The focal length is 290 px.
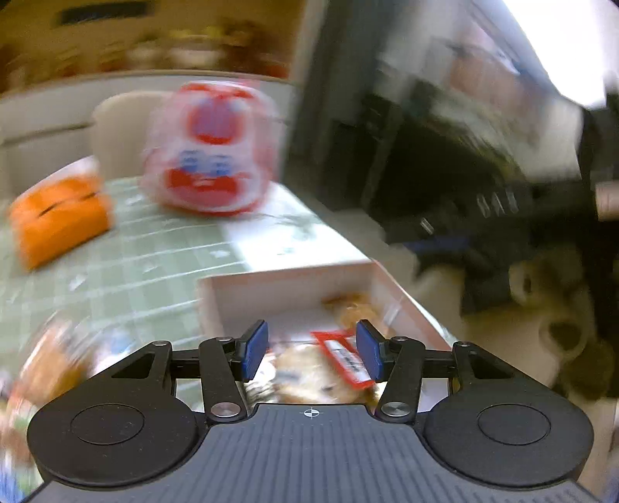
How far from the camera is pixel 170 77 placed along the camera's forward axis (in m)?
0.903

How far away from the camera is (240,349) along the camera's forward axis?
0.099 metres

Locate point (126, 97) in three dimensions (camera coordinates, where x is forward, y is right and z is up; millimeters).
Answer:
(787, -677, 582)

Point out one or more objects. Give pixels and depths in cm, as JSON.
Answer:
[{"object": "table", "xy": [135, 248], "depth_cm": 34.3}, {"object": "shallow box", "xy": [286, 277], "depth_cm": 28.4}]

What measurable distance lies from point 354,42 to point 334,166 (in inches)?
55.94

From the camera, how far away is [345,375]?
8.76 inches

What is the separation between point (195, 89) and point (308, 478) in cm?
43.8

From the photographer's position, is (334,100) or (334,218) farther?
(334,100)

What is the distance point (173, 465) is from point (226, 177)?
41.2 cm

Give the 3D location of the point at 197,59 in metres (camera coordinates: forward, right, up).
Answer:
(1.019, -0.512, 0.895)

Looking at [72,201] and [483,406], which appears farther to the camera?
[72,201]

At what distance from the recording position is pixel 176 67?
3.336 ft

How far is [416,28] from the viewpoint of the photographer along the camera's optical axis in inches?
62.30

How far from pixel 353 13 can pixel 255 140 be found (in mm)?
2975

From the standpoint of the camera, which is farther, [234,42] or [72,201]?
[234,42]

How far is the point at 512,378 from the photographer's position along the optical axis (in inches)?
2.38

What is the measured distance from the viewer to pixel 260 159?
0.420 m

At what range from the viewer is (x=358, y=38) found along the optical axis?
224.0cm
